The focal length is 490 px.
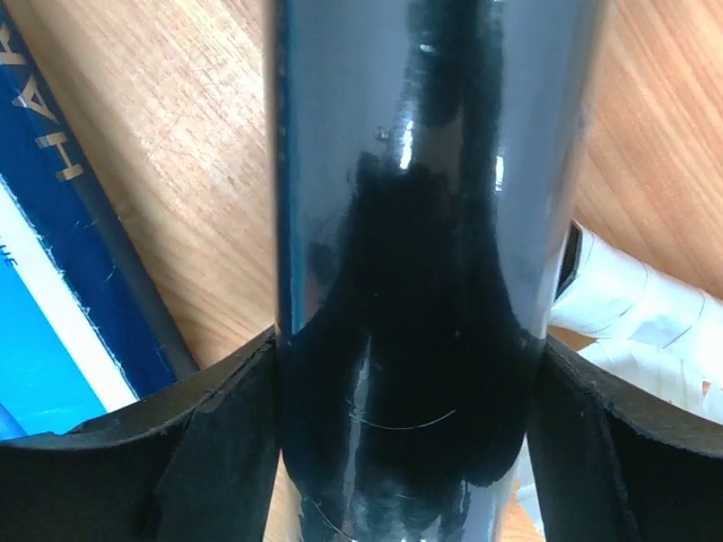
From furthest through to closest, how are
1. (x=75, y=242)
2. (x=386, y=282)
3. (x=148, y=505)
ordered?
(x=75, y=242), (x=386, y=282), (x=148, y=505)

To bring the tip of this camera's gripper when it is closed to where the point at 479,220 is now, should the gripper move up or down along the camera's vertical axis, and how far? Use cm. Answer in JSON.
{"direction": "up", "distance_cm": 2.8}

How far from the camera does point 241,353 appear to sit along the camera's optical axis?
0.118 metres

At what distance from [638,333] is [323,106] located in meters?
0.113

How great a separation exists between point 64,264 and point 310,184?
7.0 centimetres

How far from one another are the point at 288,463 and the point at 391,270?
6.7cm

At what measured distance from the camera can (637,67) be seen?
0.129 metres

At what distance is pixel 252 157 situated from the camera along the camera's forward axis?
141mm

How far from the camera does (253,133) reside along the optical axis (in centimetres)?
13.9

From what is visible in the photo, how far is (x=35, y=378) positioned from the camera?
0.135 metres

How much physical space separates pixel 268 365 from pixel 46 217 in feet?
0.199

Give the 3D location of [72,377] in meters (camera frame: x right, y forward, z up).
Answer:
(-0.075, 0.135, -0.028)

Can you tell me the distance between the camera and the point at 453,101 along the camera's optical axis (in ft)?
0.252

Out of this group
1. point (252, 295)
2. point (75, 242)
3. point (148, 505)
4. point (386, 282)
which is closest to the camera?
point (148, 505)

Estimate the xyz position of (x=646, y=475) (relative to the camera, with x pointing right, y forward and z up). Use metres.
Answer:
(0.042, 0.067, -0.030)

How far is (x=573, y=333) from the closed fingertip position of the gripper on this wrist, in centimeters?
5.7

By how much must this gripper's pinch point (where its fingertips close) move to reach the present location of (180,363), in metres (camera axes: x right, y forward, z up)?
(-0.069, 0.006, -0.009)

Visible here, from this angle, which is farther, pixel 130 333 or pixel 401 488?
pixel 130 333

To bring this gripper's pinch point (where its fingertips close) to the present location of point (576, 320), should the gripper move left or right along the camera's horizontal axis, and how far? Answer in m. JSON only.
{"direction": "right", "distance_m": 0.048}

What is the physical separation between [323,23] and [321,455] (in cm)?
9.0

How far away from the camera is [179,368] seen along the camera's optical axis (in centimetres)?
15.1

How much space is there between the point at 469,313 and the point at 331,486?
56 millimetres

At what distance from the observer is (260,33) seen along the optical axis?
129 mm

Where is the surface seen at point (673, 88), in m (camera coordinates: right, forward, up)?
(0.089, 0.131, 0.052)

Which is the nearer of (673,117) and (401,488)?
(401,488)

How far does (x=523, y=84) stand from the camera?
0.255 ft

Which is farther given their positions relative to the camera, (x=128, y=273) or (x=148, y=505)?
(x=128, y=273)
